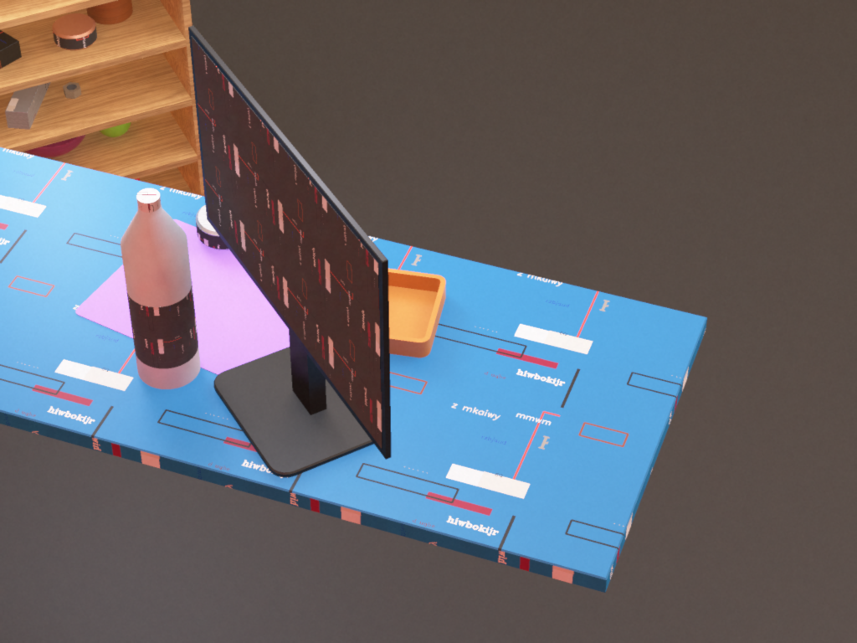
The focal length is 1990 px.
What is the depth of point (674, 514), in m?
3.63
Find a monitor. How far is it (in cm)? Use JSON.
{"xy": [299, 282], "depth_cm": 252.6}
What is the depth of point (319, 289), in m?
2.46
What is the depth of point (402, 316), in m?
2.87
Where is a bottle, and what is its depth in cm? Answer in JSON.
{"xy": [160, 295], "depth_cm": 264.2}
